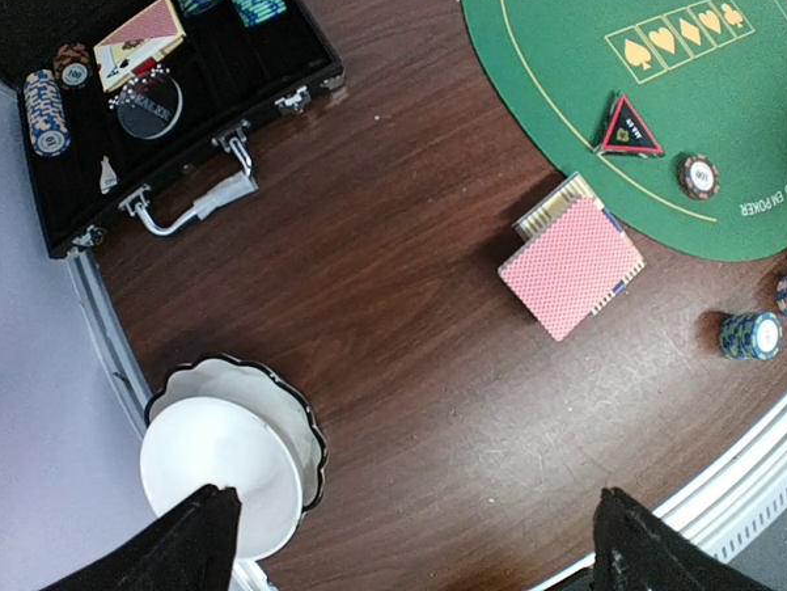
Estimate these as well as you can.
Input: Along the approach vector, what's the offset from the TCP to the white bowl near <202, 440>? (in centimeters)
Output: Around 12.7 centimeters forward.
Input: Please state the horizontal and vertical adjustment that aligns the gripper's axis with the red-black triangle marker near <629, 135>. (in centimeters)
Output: It's 18.2 centimeters right and 7.2 centimeters up in the gripper's frame.
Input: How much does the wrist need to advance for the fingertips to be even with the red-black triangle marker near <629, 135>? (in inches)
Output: 11.2 inches forward.
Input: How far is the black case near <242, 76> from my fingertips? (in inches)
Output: Close to 13.8 inches.
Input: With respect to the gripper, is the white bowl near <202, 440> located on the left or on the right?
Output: Left, no doubt.
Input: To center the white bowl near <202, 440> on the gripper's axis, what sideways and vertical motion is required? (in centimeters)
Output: To center the white bowl near <202, 440> on the tool axis, the gripper moves 13.5 centimeters left and 10.7 centimeters down.
